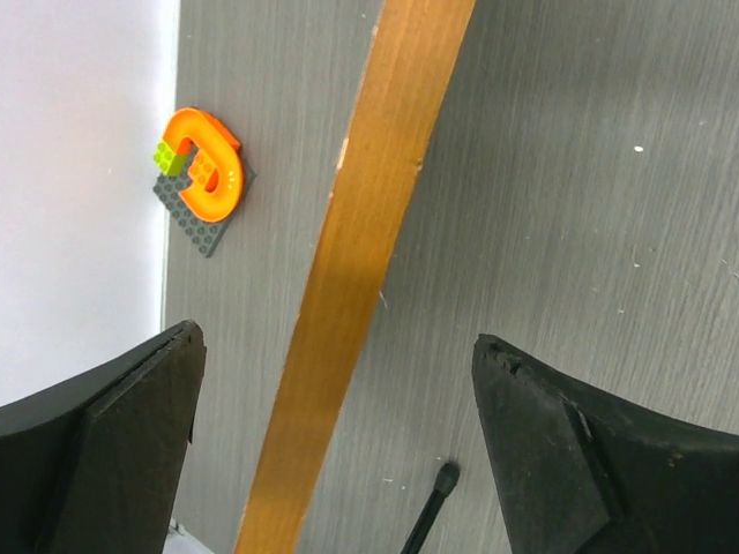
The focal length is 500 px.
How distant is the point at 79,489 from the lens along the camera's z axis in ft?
0.253

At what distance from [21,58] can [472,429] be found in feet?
1.871

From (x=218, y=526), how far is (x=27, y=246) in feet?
1.422

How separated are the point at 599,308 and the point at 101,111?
55.8cm

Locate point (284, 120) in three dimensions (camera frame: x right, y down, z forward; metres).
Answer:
(-0.089, -0.162, 0.514)

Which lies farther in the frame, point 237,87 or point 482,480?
point 237,87

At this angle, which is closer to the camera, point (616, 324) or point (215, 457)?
point (616, 324)

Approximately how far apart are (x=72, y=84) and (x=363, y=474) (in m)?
0.525

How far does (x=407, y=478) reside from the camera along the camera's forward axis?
490 millimetres

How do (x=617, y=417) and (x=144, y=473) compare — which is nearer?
(x=617, y=417)

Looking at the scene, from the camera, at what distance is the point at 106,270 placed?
2.013 feet

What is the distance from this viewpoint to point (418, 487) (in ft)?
1.587

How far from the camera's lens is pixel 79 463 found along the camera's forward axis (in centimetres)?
7.7

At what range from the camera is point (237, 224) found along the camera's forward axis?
57.1cm

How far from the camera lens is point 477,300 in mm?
428

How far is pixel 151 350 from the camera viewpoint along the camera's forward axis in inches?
4.50

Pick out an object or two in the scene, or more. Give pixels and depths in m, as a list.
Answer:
- table (609, 174): 0.363 m
- orange toy (203, 174): 0.549 m

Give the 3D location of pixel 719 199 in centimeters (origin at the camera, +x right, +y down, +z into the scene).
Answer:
(22.7, -5.1, 33.1)
